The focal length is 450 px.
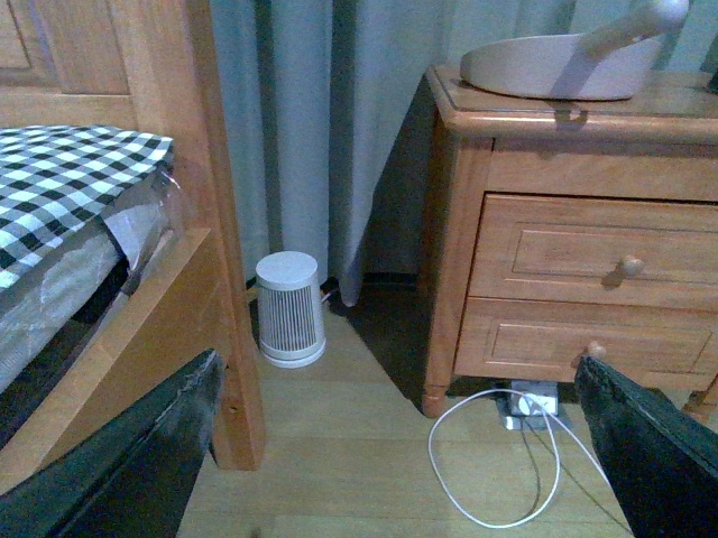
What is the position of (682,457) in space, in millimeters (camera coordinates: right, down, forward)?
(52, 30, 72)

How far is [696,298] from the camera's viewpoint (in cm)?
57.4

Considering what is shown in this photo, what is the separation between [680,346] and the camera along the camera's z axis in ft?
2.021

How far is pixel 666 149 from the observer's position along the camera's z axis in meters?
0.479

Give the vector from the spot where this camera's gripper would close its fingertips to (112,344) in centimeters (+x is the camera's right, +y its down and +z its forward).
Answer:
(-16.5, 2.3, 18.0)

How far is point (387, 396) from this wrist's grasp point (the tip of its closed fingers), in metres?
0.755

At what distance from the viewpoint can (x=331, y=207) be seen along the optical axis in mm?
930

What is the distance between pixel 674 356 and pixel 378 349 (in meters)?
0.515

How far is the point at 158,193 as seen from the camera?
385 millimetres

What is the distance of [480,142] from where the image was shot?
0.493m

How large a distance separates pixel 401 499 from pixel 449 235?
1.292 ft

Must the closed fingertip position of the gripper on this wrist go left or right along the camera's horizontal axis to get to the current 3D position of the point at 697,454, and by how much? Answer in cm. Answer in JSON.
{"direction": "right", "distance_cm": 4.4}

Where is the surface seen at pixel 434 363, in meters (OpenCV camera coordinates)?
(0.115, 0.134, 0.678)

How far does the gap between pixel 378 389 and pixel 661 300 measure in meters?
0.479

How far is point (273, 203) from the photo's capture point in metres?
0.906

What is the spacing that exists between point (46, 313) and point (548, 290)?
54.1 centimetres

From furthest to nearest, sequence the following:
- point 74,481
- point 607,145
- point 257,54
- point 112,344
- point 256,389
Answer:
point 257,54 > point 256,389 > point 607,145 > point 112,344 > point 74,481

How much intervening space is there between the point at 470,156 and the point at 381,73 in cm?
36.9

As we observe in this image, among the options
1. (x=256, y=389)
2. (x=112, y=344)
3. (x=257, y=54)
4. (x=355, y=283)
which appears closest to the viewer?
(x=112, y=344)

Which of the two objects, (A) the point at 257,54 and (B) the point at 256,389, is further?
(A) the point at 257,54

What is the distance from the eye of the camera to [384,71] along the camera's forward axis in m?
0.795

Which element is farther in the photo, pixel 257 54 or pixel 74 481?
pixel 257 54

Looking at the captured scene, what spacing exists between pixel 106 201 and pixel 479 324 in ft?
1.595

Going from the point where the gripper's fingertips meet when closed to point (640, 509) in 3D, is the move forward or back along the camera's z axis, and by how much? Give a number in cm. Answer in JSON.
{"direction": "back", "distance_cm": 2.0}

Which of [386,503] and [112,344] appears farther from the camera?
[386,503]

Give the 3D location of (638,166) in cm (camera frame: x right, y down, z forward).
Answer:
(31.0, -12.1, 49.1)

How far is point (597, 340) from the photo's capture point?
0.622 metres
